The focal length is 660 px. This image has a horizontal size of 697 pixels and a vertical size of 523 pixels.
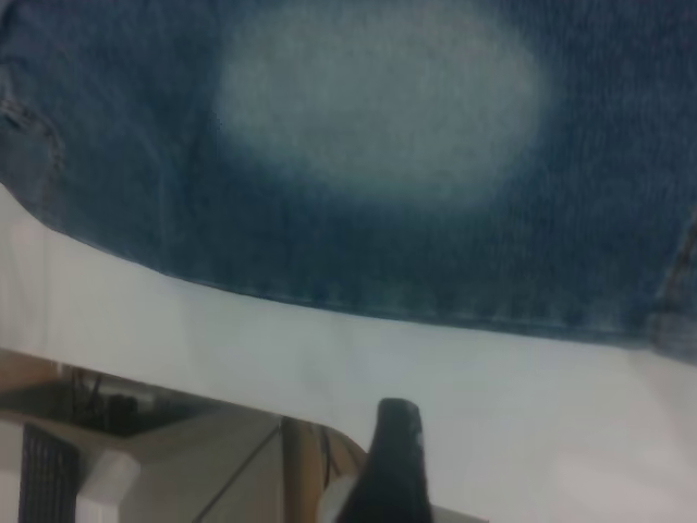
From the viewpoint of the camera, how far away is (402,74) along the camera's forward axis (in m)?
0.30

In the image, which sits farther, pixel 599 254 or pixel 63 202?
pixel 63 202

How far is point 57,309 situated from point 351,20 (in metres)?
0.31

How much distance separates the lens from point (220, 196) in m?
0.38

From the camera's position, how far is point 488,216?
0.29 meters

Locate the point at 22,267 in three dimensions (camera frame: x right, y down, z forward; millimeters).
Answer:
(-243, 0, 508)

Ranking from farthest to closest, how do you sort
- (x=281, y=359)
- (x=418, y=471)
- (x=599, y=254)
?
(x=281, y=359), (x=599, y=254), (x=418, y=471)

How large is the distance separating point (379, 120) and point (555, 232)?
9.8 cm

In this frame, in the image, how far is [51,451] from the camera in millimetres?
1142

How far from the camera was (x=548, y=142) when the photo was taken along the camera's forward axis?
269 millimetres

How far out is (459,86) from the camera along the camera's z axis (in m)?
0.29

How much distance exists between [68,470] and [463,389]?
3.318 feet

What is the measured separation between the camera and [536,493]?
0.940 feet

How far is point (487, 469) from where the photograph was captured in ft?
0.98

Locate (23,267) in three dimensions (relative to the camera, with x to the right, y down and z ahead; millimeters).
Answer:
(-242, 0, 507)

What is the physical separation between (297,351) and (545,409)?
135 mm

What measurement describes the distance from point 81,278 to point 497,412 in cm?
31.1

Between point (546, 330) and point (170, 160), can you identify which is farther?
point (170, 160)

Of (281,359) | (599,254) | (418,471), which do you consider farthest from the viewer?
(281,359)

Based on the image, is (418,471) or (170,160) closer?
(418,471)

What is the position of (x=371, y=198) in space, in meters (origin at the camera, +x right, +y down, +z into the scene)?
(0.014, -0.033, 0.320)

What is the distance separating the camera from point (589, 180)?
10.30 inches

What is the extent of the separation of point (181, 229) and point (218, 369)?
0.09m
